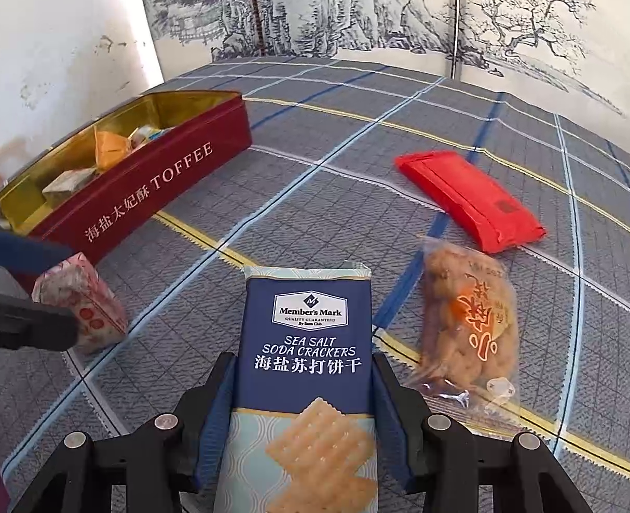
The estimated depth of the blue soda cracker pack near (307,393) from the camera is 10.2 centimeters.
Of point (183,193) and the red flat pack near (468,198), the camera is closer to the red flat pack near (468,198).
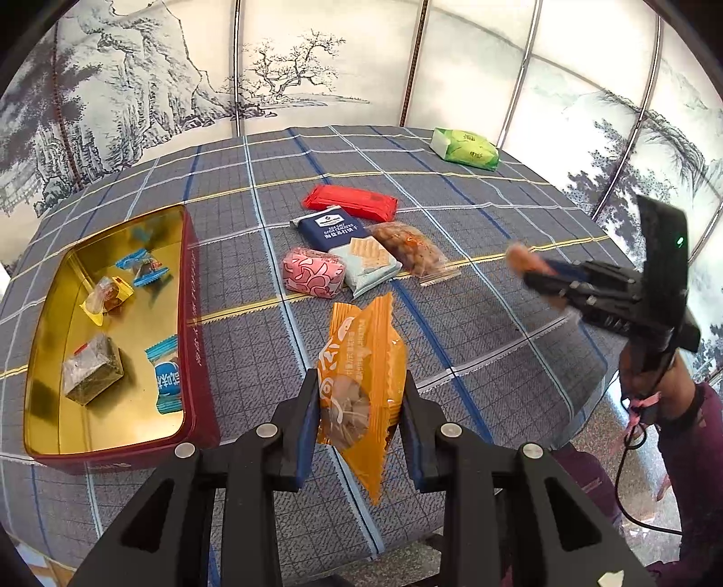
The estimated depth of the green packet near (465,144) from the camera is 47.3 centimeters.
Of the red packet near (350,201) and the red-and-gold tin near (192,316), the camera is closer to the red-and-gold tin.
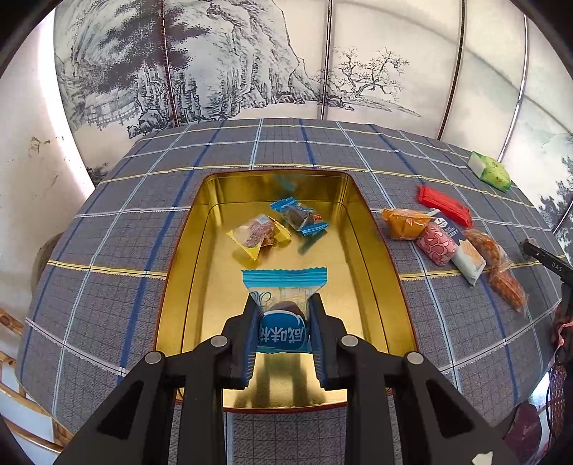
The estimated depth of the blue wrapped snack near (299,216) from the camera is 24.1 centimeters.
Of point (356,89) and point (211,283), the camera is closer to point (211,283).
